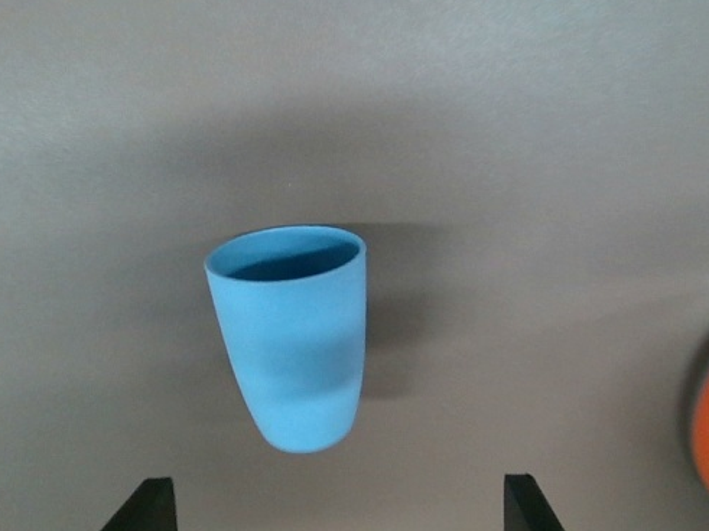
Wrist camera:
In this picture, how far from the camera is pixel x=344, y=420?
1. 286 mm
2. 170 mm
1. 286 mm

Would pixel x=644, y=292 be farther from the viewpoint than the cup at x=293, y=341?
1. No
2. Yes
2. Yes

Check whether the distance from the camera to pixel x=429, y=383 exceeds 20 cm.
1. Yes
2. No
1. Yes

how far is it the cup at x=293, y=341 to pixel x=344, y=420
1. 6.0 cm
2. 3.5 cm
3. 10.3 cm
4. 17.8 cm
1. 6.0 cm

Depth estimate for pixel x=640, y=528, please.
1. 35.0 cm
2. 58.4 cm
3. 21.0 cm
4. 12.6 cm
1. 35.0 cm

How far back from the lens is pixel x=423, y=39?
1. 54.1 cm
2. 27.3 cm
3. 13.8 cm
2. 27.3 cm

